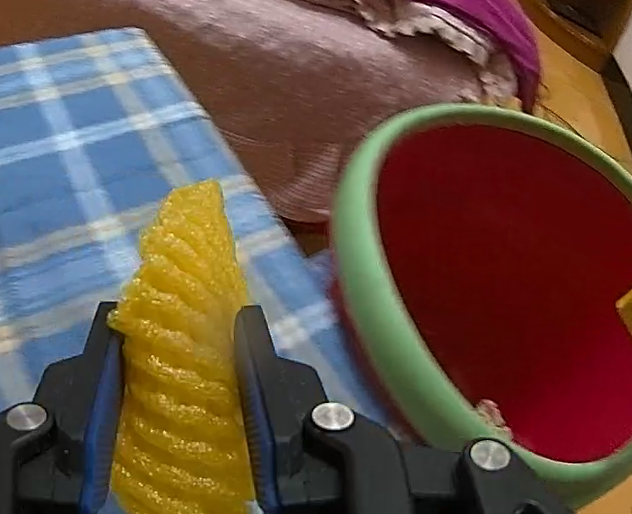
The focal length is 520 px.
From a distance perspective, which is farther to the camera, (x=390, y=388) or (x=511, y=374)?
(x=511, y=374)

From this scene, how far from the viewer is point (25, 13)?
61.4cm

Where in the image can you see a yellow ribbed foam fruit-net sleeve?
(181, 354)

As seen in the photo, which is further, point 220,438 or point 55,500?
point 220,438

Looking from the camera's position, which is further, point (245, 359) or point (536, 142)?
point (536, 142)

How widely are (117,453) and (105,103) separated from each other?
0.794ft

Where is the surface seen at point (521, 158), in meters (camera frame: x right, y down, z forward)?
(0.151, -0.064, 0.351)

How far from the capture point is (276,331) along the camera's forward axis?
0.228 m

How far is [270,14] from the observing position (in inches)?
23.78

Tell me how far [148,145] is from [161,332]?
198 millimetres

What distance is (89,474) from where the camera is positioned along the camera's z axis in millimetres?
70

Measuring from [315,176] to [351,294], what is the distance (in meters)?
0.499

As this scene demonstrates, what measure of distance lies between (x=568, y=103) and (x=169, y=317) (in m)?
1.986

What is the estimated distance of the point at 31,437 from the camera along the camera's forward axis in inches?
2.74

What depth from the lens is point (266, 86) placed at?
63.0cm

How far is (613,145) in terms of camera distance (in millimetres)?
1661

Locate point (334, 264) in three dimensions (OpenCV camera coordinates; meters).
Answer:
(0.008, 0.003, 0.238)

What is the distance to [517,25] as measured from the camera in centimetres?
60.8
